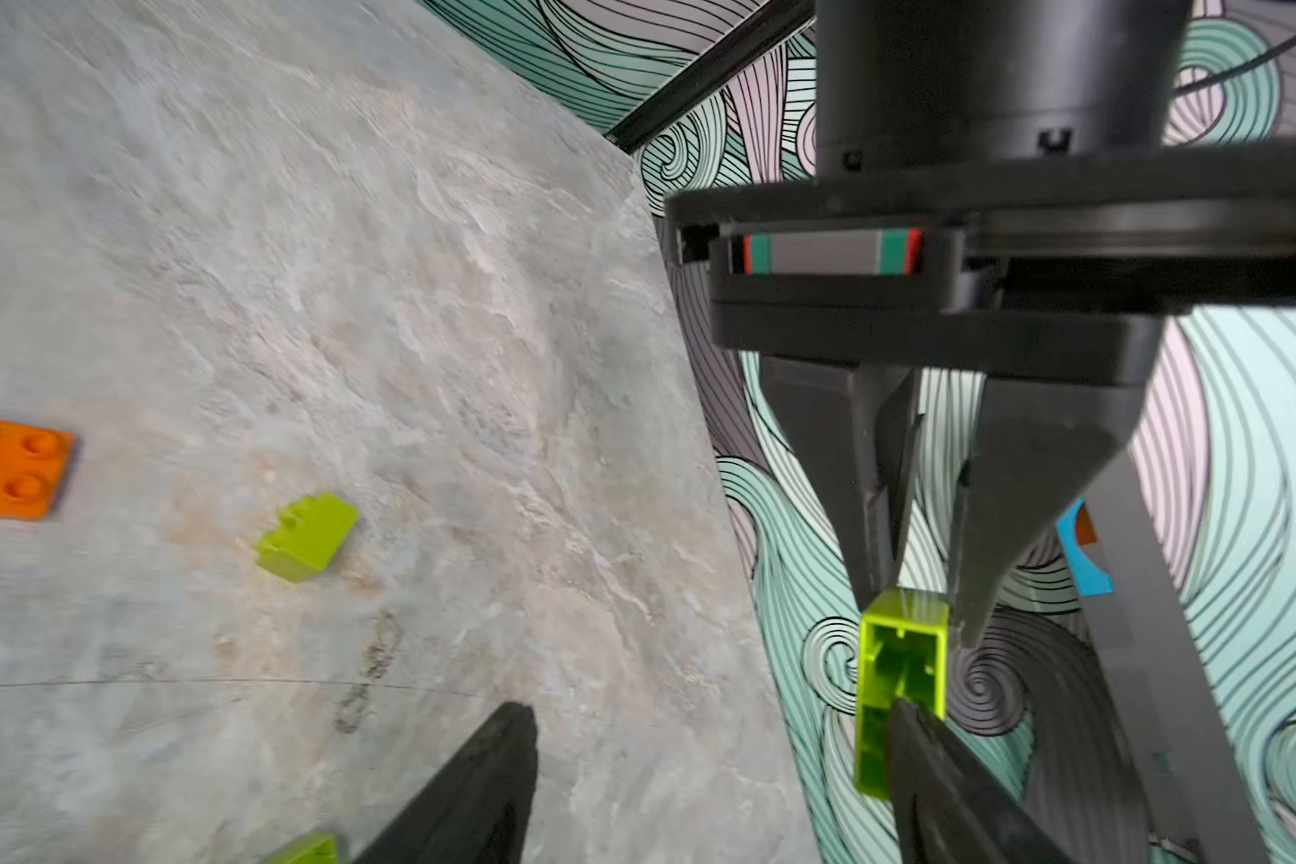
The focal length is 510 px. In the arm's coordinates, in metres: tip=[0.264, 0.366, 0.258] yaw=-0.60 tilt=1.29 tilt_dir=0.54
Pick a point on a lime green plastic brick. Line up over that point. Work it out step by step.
Lime green plastic brick: pixel (905, 619)
Where the gripper would land: (209, 766)
Error right in the image ~ 0.020 m
Error up in the image ~ 0.019 m
Image right, in the arm's axes = (cos(yaw), sin(yaw)) = (cos(-0.60), sin(-0.60)) = (0.825, -0.565)
Image up, in the arm's axes = (-sin(yaw), cos(yaw)) = (0.565, 0.825)
Move = error right * image right + error up * image up = 0.020 * (0.825, -0.565) + 0.019 * (0.565, 0.825) = (0.027, 0.004) m
New position = tip + move = (0.264, 0.366) + (0.027, 0.004) = (0.291, 0.370) m
Length of the move = sqrt(0.027**2 + 0.004**2) = 0.027 m
Lined up before moving (within 0.02 m)? 0.027 >= 0.02, so no
